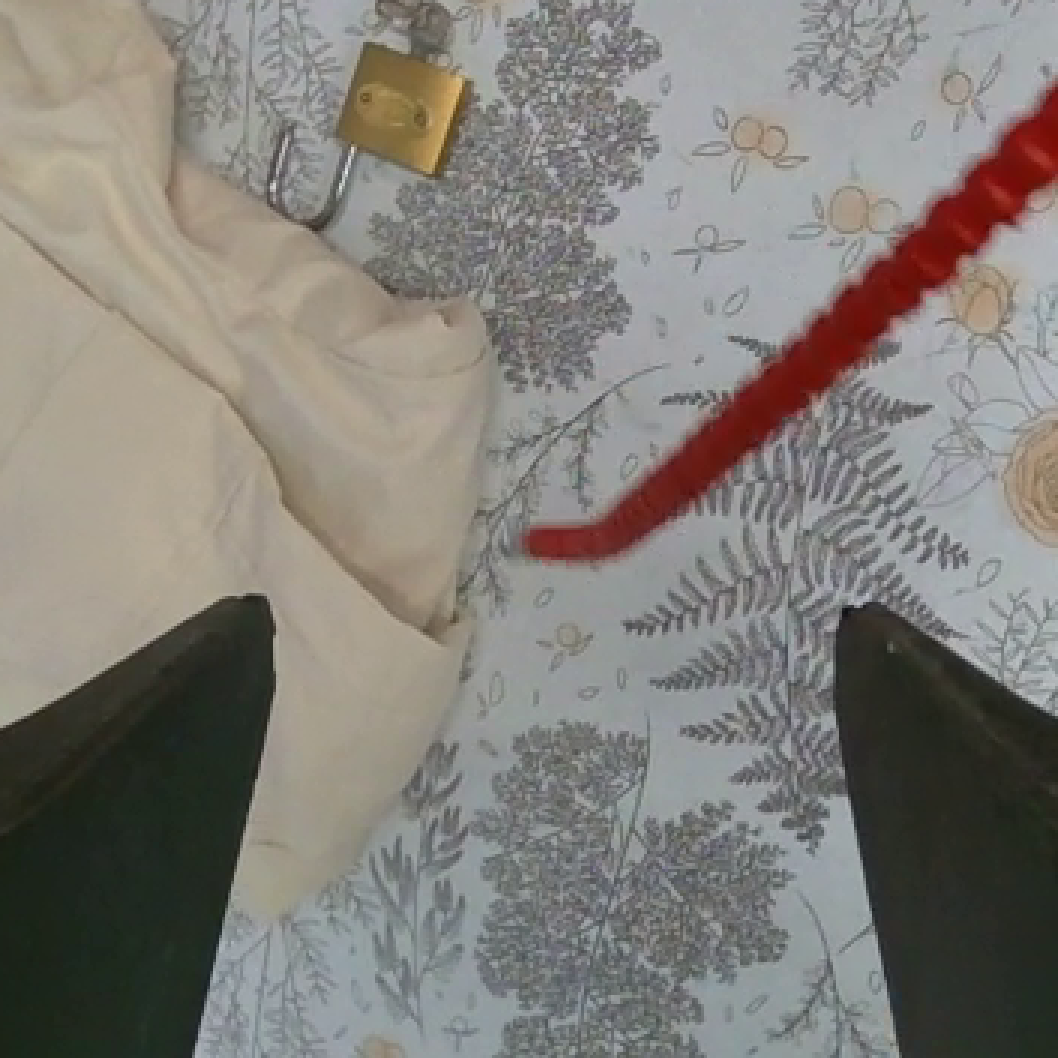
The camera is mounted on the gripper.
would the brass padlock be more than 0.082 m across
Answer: No.
